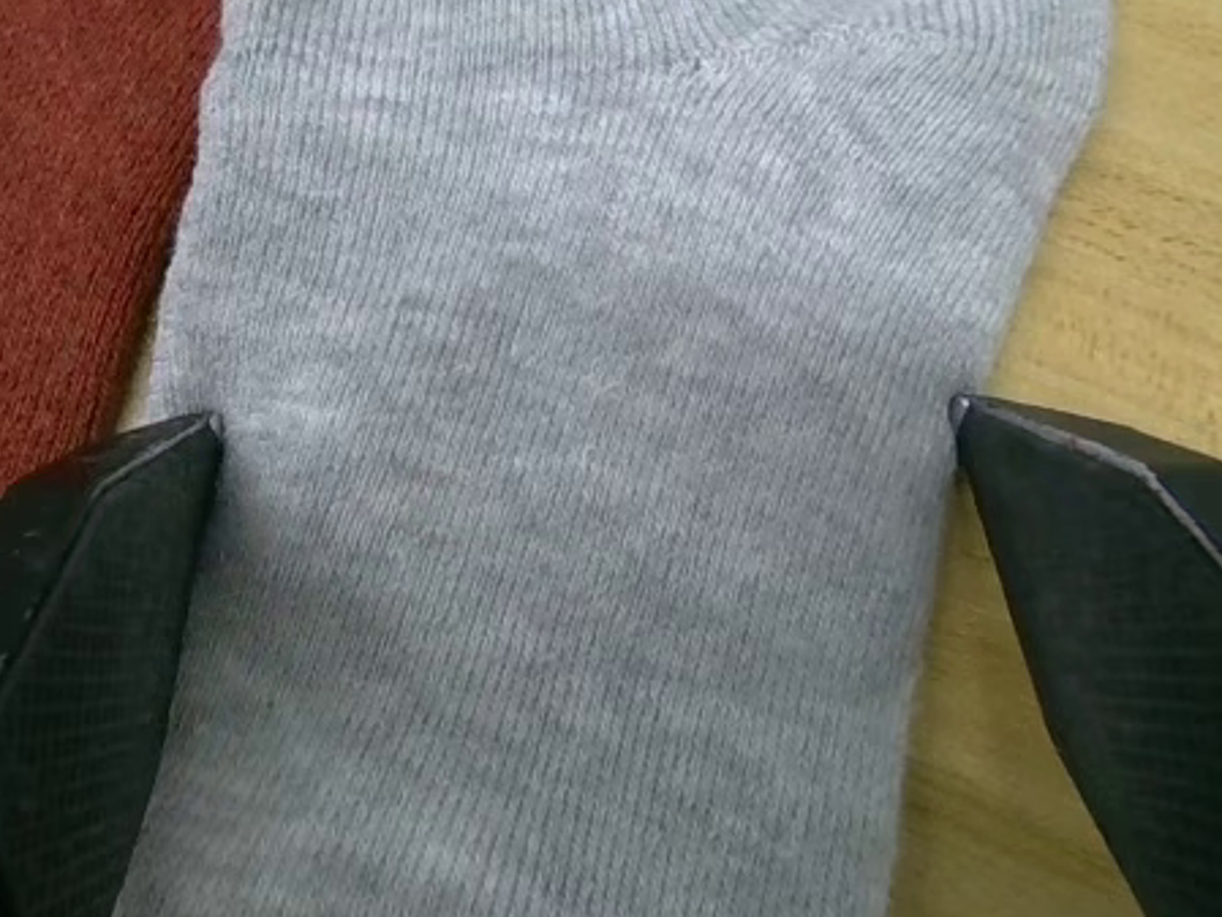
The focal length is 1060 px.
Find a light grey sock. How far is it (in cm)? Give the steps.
Location: (646, 115)
Edges: (170, 274), (945, 426)
Size in the image = √((945 - 170)² + (426 - 274)²) = 790 px
Actual size ≈ 7.2 cm
Distance = focal length · actual size / size in the image = 1060 · 7.2 / 790 = 9.7 cm
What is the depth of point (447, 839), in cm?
8.7
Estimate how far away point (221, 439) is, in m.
0.10
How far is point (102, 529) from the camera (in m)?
0.07
